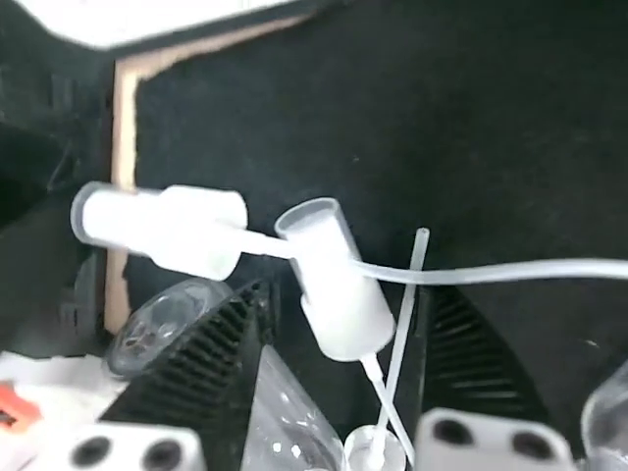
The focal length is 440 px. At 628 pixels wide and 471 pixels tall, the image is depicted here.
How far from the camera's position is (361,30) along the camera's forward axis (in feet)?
0.33

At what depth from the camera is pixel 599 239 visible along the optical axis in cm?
11.9

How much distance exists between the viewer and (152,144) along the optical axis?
4.68 inches

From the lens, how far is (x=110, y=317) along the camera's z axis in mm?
156

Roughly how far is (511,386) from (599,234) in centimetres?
5.8

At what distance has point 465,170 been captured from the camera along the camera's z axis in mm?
113

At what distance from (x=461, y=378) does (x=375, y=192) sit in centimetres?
5.1

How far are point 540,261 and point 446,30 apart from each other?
0.224 feet

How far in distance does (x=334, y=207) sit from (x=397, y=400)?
82 mm

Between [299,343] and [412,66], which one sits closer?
[412,66]

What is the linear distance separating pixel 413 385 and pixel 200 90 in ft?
0.38

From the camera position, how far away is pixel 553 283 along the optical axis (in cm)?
12.8

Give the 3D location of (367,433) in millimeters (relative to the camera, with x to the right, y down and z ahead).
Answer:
(22, 78, 169)

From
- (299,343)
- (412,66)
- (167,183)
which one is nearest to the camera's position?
(412,66)

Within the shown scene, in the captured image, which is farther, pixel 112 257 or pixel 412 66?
pixel 112 257

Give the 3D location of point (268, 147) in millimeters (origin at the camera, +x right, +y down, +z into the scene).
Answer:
(-10, -21, 116)

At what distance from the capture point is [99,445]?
7.4 centimetres

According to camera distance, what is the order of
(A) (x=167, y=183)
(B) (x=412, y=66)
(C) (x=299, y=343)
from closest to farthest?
(B) (x=412, y=66), (A) (x=167, y=183), (C) (x=299, y=343)

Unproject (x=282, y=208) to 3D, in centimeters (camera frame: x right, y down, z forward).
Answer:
(-0.7, -0.6, 12.5)

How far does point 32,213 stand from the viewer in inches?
4.43

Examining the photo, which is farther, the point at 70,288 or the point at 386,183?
the point at 70,288

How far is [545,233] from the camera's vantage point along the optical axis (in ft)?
0.39

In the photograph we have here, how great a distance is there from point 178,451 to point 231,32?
0.09 m
